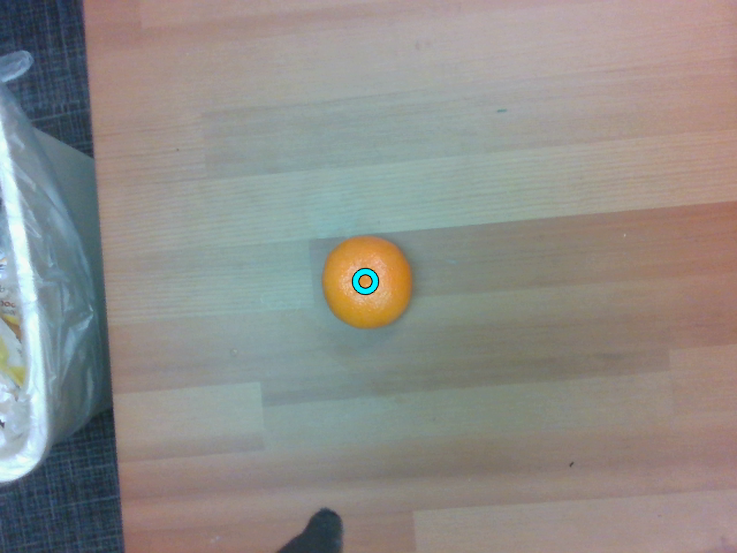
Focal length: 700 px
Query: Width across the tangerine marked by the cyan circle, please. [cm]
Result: Best guess: 5.0 cm.
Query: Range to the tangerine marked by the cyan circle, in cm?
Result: That's 37.4 cm.
